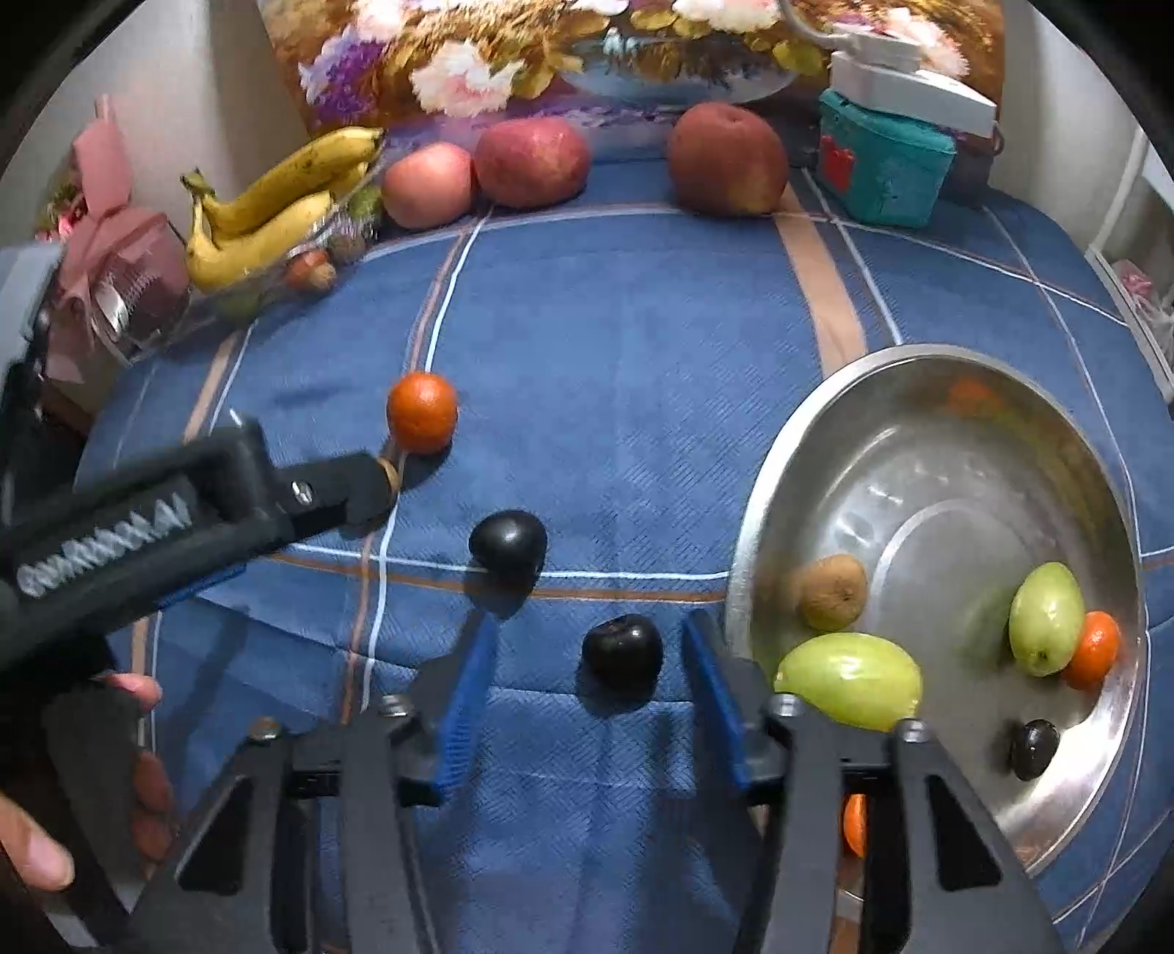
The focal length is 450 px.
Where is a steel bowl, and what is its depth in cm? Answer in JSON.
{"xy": [927, 461], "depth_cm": 15.5}
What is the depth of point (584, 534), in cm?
17.0
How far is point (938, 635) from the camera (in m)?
0.132
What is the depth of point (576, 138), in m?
0.222
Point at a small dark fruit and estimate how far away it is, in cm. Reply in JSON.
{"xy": [621, 650], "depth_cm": 13.5}
